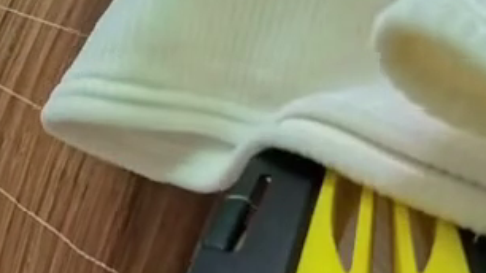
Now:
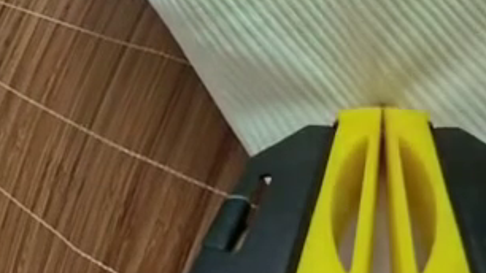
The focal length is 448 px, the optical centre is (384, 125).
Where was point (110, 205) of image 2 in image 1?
[113, 197]
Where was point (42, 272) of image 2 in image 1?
out of view
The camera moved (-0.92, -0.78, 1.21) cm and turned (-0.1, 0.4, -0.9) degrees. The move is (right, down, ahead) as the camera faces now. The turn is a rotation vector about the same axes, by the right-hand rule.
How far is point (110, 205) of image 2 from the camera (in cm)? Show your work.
Same point in image 1: (113, 197)
Lens distortion: too large to triangulate
Depth: about 29.6 cm
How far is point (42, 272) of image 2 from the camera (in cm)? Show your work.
Same point in image 1: out of view, so can't triangulate
Depth: about 29.1 cm
